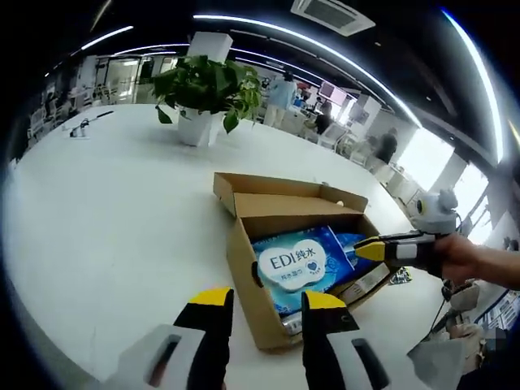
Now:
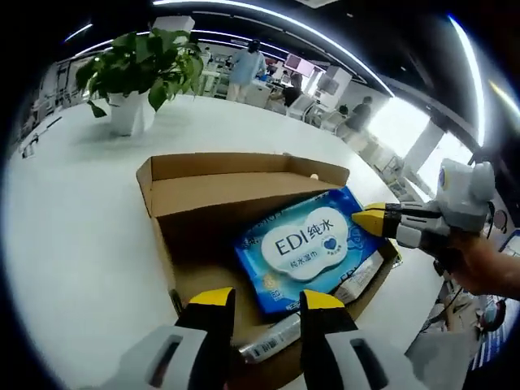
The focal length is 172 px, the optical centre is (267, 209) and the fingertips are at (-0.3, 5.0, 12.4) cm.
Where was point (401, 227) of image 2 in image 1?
[400, 246]
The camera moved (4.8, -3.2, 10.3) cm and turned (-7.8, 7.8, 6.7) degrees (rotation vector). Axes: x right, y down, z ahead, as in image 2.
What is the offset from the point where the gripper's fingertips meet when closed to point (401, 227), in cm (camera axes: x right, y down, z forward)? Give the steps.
Match in image 1: (400, 246)
Lens distortion: too large to triangulate
Depth ~ 14.1 cm
Right of the camera ~ 14.3 cm
Down from the camera ~ 1.9 cm
Offset = (right, down, depth) - fingertips = (14.3, 1.9, 14.1) - (-0.3, 5.0, 12.4) = (14.6, -3.1, 1.7) cm
If I closed now, would that point be between the fingertips? no
